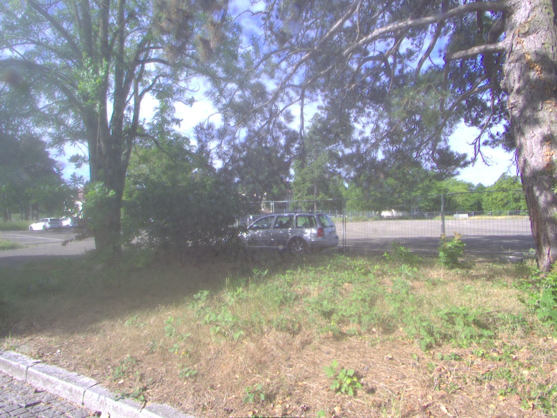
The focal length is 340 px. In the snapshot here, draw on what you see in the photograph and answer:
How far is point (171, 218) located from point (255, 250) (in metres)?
2.87

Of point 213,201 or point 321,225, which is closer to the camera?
point 213,201

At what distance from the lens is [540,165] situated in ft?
15.7

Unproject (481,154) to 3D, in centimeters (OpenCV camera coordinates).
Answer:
(576, -148, 989)

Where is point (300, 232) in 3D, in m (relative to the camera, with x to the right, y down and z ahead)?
(0.72, 0.76, 11.29)

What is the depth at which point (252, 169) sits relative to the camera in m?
8.75

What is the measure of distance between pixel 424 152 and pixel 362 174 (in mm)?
2134

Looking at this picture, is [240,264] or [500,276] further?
[240,264]

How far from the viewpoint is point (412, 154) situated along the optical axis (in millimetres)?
11647

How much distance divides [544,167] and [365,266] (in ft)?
9.82

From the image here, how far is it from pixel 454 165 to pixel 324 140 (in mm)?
4352

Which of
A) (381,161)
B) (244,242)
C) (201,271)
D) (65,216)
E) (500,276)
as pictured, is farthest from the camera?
(381,161)

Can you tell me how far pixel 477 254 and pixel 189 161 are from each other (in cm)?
1024

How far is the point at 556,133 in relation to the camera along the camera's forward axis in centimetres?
473

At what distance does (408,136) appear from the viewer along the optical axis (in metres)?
13.9

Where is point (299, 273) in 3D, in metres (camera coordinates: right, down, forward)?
(0.42, 1.22, 6.72)

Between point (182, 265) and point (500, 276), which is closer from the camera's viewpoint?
point (500, 276)

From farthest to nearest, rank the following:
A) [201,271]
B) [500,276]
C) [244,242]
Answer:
[244,242] → [201,271] → [500,276]

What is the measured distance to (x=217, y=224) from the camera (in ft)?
28.3

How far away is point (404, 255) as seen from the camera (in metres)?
7.65

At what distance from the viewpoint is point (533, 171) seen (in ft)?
16.0

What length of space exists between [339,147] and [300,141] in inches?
112

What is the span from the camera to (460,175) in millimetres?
12132
